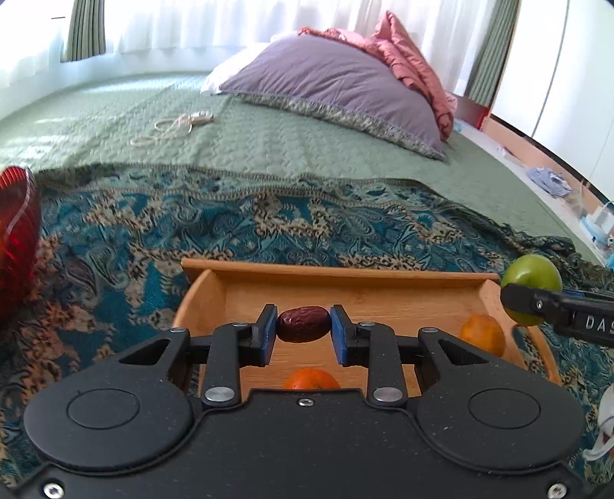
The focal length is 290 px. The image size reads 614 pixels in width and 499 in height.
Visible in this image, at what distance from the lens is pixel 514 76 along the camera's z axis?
1.020 meters

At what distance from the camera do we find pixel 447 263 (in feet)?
1.158

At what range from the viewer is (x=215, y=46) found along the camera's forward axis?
44.20 inches

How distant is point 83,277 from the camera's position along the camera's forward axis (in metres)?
0.217

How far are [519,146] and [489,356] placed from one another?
5.024 ft

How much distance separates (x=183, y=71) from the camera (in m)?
1.158

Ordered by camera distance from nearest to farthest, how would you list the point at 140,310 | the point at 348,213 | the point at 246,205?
the point at 140,310, the point at 246,205, the point at 348,213

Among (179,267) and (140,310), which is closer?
(140,310)

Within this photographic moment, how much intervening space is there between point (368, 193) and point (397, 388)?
1.368ft

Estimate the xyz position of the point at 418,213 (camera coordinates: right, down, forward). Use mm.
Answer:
(181, -46, 435)

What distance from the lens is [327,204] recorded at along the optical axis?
0.393 m

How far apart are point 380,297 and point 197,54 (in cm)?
145.6

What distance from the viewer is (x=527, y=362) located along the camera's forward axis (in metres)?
0.236

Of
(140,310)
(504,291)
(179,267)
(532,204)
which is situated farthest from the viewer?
(532,204)

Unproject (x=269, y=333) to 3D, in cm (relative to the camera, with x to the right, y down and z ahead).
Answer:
(-1.5, 3.7, 11.2)

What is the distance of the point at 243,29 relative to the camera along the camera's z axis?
42.85 inches

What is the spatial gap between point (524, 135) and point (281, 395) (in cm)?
160.8

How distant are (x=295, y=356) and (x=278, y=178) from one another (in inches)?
10.87

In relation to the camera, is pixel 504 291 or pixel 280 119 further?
pixel 280 119

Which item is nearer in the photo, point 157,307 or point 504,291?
point 504,291

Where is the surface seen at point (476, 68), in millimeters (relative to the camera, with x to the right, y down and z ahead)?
(994, -1011, 1214)

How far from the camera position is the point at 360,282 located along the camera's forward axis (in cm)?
27.4

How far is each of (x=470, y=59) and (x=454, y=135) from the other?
732 millimetres
